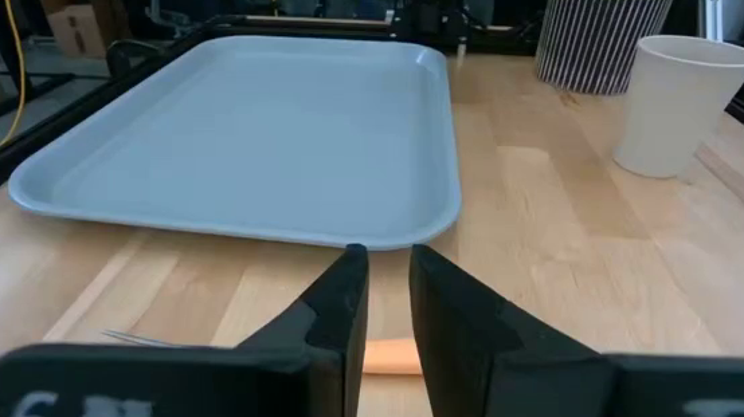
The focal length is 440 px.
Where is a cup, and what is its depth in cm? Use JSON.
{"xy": [690, 71], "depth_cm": 33.1}
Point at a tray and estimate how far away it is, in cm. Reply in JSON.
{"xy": [280, 142], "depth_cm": 44.4}
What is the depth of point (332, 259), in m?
0.305
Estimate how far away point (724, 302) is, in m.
0.283
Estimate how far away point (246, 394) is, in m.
0.036
